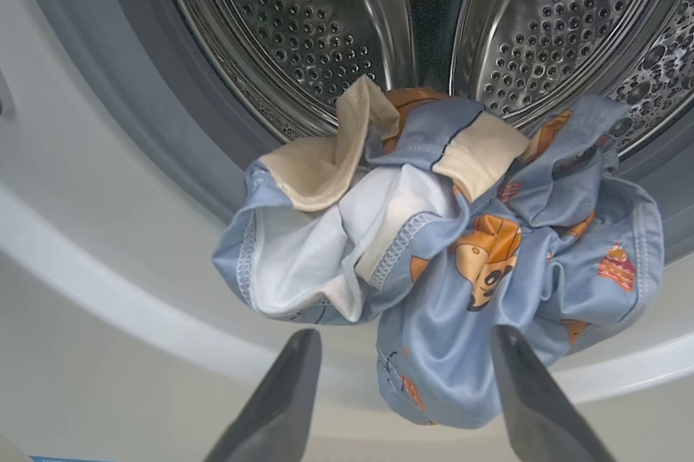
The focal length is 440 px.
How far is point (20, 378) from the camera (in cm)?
23.9
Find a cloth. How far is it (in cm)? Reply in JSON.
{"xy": [451, 227], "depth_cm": 15.8}
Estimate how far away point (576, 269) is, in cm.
19.7
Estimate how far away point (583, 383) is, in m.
0.25
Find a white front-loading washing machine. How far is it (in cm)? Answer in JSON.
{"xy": [96, 170], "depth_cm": 18.3}
